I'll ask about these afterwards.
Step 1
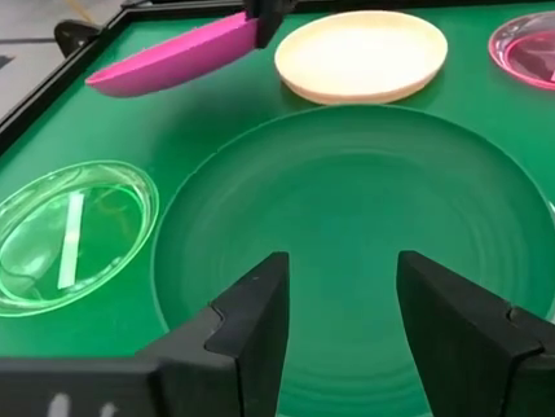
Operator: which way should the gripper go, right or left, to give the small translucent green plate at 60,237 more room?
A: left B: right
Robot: B: right
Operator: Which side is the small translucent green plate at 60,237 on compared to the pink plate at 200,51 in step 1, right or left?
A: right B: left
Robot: B: left
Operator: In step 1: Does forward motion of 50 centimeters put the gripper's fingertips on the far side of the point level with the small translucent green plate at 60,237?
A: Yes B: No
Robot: A: Yes
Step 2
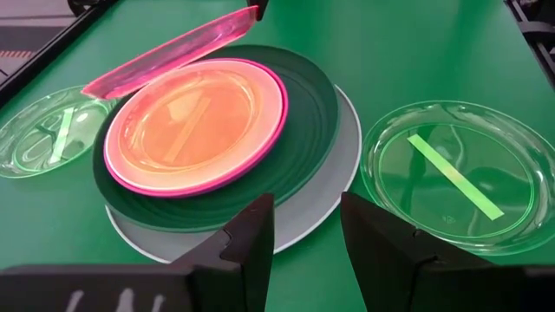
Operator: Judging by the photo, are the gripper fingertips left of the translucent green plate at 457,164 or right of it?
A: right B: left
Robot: B: left
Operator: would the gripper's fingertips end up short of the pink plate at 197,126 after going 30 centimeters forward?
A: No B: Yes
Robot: A: No
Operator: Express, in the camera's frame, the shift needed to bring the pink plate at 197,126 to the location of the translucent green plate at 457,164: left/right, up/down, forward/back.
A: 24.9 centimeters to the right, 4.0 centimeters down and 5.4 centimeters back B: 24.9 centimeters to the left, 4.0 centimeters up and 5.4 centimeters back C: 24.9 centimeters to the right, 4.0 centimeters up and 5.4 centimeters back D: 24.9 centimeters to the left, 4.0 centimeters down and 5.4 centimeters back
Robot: A: 24.9 centimeters to the right, 4.0 centimeters down and 5.4 centimeters back
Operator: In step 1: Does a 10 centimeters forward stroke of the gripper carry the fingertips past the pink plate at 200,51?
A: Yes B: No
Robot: B: No
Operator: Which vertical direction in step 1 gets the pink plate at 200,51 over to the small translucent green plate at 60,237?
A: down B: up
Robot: A: down
